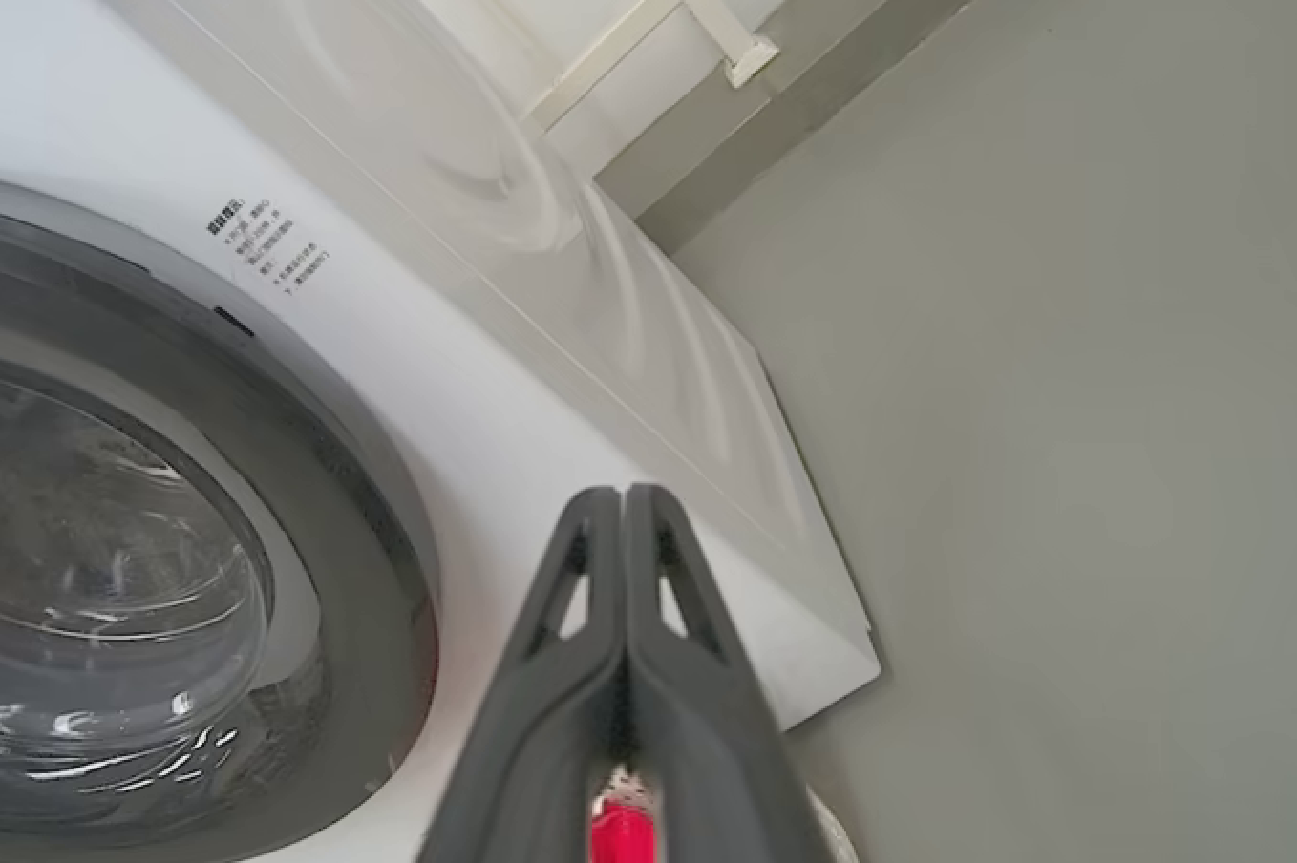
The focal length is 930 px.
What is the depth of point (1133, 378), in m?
0.61
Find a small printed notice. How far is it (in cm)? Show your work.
Location: (256, 226)
Opposite edges: (227, 203), (311, 279)
Size in the image = √((311 − 227)² + (279 − 203)²) = 113 px
Real size ≈ 4.8 cm
Distance = focal length × real size / size in the image = 930 × 4.8 / 113 = 39.5 cm
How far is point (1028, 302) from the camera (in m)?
0.73
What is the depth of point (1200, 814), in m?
0.43
